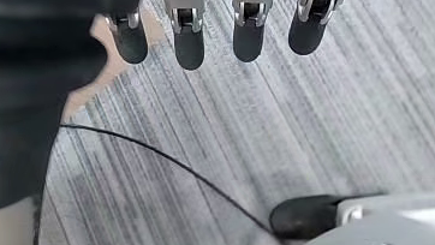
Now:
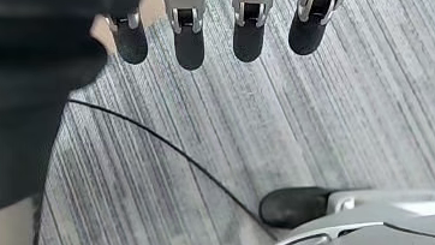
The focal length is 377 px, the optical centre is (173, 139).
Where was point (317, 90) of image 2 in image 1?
[319, 97]
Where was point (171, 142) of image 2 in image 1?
[177, 160]
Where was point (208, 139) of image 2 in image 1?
[214, 154]
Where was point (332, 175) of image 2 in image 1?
[341, 182]
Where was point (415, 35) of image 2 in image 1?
[414, 33]
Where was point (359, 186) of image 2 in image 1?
[370, 192]
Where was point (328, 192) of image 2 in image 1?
[338, 200]
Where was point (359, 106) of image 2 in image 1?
[363, 109]
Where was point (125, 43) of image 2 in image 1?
on the gripper
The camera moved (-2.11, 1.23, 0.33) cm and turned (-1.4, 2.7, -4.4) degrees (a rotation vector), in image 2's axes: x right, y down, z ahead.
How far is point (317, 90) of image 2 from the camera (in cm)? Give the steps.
Match in image 1: (319, 97)
Lens distortion: small
With the camera's turn undone = (319, 97) rotated by (1.4, -2.7, 4.4) degrees = (302, 99)
Disparity in x = 302 − 317 = -15 px
Pixels from centre = 302 − 173 = 129 px
Depth = (focal length × move right − pixels from centre × move ahead) / disparity = (377 × (-2.11) − 129 × 0.33) / (-15) = (-795.47 − 42.57) / (-15) = -838.04 / (-15) = 55.9 cm
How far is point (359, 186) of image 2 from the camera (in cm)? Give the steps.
Match in image 1: (370, 192)
Lens distortion: small
With the camera's turn undone = (370, 192) rotated by (1.4, -2.7, 4.4) degrees = (343, 195)
Disparity in x = 343 − 359 = -16 px
Pixels from centre = 343 − 173 = 170 px
Depth = (focal length × move right − pixels from centre × move ahead) / disparity = (377 × (-2.11) − 170 × 0.33) / (-16) = (-795.47 − 56.1) / (-16) = -851.57 / (-16) = 53.2 cm
